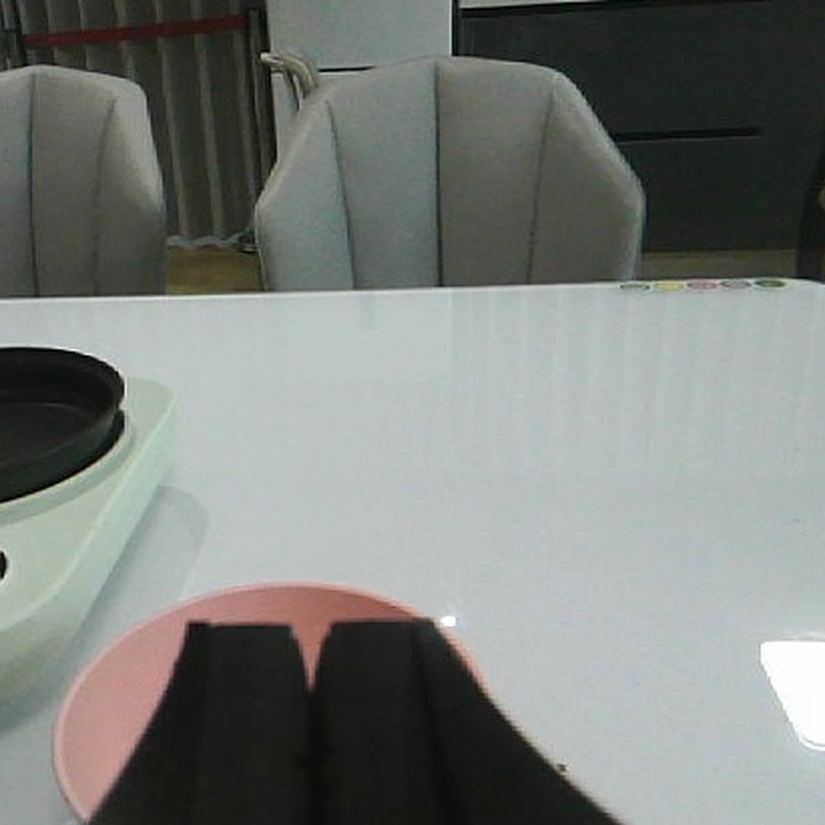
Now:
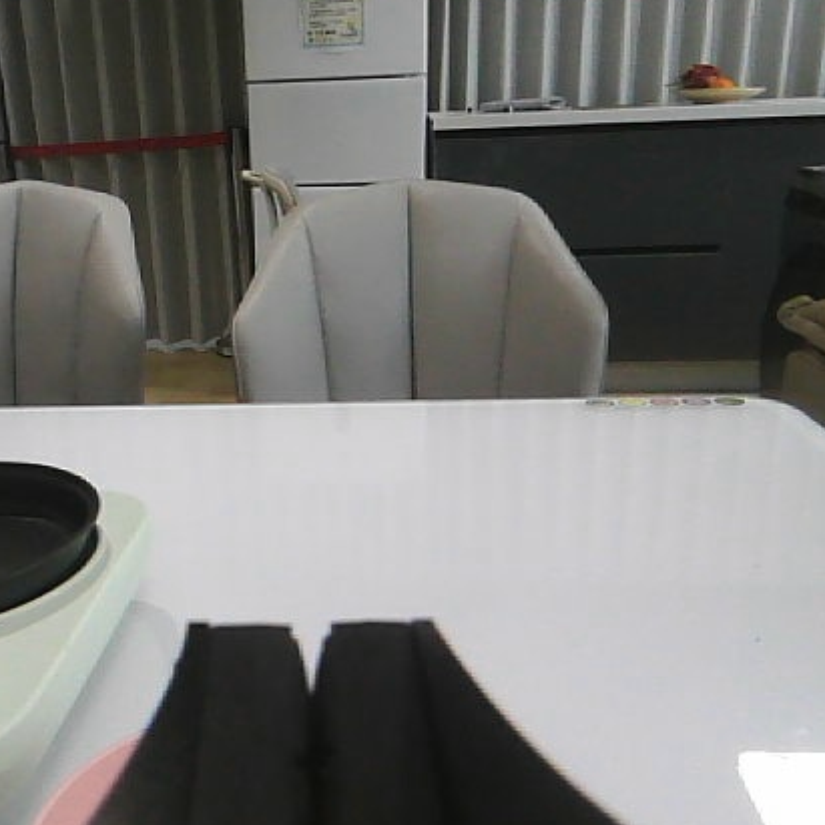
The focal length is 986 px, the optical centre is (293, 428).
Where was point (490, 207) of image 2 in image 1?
[522, 85]
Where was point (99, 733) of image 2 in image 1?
[130, 612]
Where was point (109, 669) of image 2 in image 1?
[138, 551]
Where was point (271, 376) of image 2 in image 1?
[295, 264]
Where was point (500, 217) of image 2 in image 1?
[532, 95]
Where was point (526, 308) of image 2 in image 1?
[558, 191]
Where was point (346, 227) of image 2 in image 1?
[371, 109]
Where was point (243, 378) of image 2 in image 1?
[266, 267]
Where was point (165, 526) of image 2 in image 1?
[191, 414]
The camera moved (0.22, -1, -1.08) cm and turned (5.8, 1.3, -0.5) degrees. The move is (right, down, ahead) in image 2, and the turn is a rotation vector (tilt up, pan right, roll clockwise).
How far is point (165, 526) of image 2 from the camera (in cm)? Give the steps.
Same point in image 1: (191, 414)
Lens distortion: small
Corrected for the turn = (191, 414) rotated by (-5.8, -1.3, 0.5) degrees = (168, 513)
Disparity in y = 513 - 526 = -13 px
Pixels from centre = 513 - 428 = 85 px
Depth = (focal length * move down - pixels from centre * move ahead) / disparity = (986 * (-1) - 85 * (-1.08)) / (-13) = (-986 - (-91.8)) / (-13) = -894.2 / (-13) = 68.8 cm
